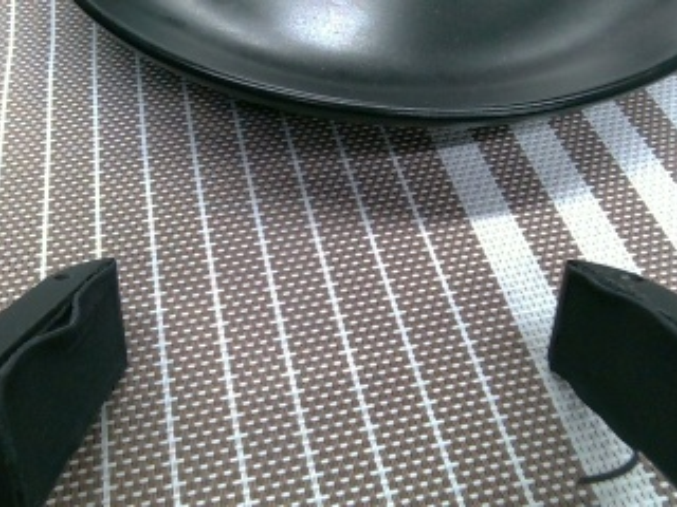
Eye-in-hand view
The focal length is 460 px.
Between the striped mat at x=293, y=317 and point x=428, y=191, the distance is 0.048m.
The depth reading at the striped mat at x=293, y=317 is 0.101m.
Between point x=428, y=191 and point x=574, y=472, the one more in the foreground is point x=574, y=472.
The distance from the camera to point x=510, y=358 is 0.101m.
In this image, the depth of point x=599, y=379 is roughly 0.080m.
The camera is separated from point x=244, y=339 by 0.098m.
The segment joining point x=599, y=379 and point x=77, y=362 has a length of 0.085m.
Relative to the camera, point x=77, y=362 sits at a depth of 0.068m.
